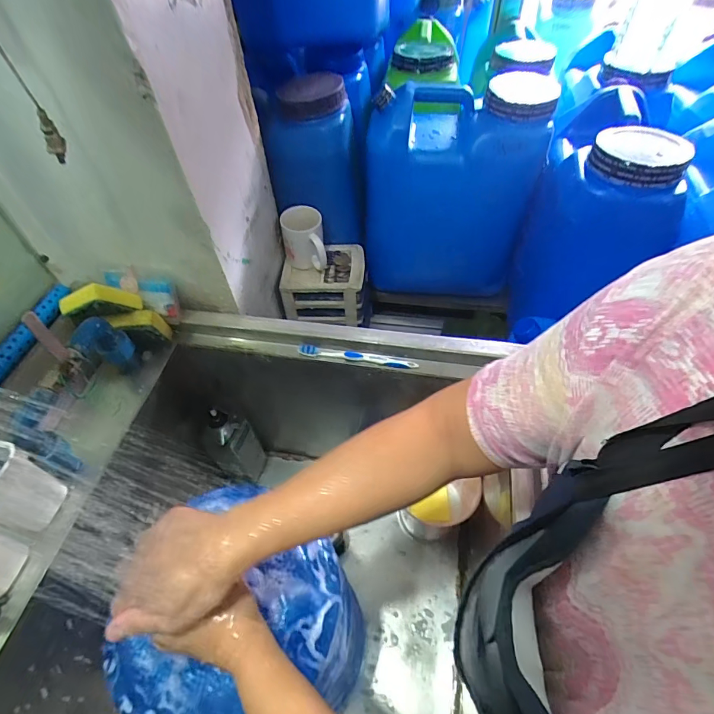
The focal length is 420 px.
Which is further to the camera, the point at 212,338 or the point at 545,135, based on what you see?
the point at 545,135

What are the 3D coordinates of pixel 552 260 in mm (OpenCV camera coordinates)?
(415, -205, 881)

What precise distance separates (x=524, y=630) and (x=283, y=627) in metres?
0.26

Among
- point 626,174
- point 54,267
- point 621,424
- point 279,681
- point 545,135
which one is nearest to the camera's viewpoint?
point 621,424

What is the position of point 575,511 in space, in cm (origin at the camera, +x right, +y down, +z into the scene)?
(13.3, 9.4, 25.4)

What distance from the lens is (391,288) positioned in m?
0.99

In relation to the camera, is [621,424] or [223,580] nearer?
[621,424]

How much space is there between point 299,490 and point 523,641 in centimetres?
19.1

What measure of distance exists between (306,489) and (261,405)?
0.49m

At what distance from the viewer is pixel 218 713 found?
0.38 metres

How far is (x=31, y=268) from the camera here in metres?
0.59

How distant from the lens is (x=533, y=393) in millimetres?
291

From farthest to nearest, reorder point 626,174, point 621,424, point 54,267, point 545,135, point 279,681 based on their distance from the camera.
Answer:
point 545,135 > point 54,267 > point 626,174 > point 279,681 > point 621,424

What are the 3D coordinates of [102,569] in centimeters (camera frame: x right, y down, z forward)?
(-31.8, 26.5, 51.8)

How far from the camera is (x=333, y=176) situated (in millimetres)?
808

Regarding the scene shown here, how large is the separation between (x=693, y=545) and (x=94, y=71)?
1.973ft

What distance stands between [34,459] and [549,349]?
1.816ft

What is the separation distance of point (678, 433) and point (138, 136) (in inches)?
22.01

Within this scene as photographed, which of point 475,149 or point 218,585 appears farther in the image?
point 475,149

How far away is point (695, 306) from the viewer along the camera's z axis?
8.57 inches

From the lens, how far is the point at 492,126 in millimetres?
717

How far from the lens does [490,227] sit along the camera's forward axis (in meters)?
0.86

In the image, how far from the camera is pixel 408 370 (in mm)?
609
